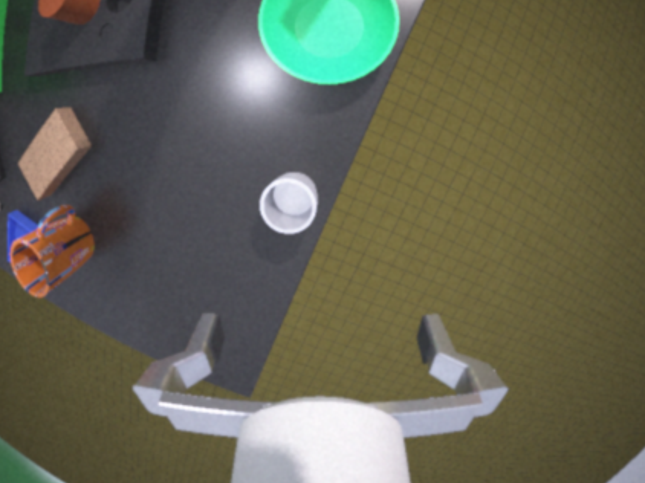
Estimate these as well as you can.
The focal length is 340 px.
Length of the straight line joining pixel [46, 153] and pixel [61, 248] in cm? 12.2 cm
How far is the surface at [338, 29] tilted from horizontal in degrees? 0 degrees
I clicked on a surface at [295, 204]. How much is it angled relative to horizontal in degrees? 1 degree
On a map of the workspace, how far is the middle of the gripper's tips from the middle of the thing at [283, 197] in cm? 4.0 cm
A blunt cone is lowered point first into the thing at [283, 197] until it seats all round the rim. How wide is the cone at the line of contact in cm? 4.6 cm
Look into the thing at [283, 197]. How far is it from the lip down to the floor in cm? 4.5 cm
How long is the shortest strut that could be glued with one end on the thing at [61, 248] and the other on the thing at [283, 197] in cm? 24.9 cm
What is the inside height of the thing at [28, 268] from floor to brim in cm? 9.8 cm
